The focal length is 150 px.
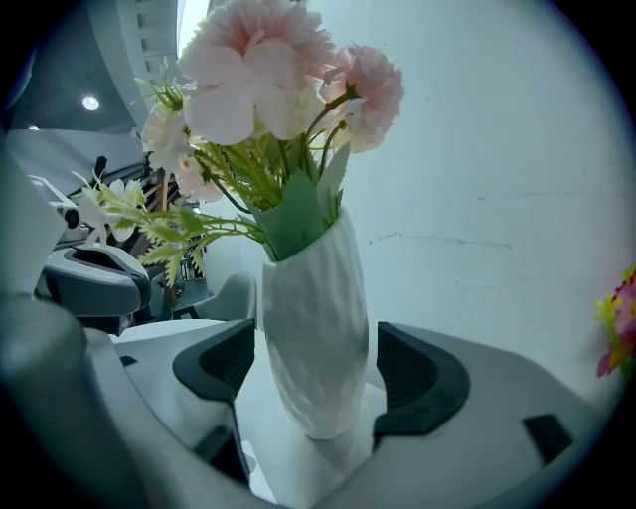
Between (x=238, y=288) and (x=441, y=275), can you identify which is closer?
(x=441, y=275)

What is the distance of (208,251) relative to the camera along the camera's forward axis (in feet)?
8.12

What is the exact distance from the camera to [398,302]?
0.40 meters

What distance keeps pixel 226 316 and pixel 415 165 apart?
1.00 meters

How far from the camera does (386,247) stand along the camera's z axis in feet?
1.45

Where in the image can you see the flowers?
[267,80]

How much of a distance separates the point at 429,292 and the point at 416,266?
7.6cm

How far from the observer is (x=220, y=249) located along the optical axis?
2.44 metres

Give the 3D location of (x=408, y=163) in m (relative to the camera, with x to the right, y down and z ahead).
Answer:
(0.262, -0.258, 0.359)

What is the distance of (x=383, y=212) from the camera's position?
0.45m

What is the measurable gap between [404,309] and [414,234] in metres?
0.21

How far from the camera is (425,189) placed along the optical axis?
32.9 cm

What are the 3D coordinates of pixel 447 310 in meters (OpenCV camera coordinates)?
(0.316, 0.142, 0.286)

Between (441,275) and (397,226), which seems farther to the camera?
(397,226)

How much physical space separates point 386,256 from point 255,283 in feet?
1.70

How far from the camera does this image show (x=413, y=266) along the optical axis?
0.37m

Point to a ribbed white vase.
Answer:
[319,327]

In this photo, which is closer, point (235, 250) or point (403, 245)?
point (403, 245)

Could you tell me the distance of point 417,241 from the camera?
0.36m
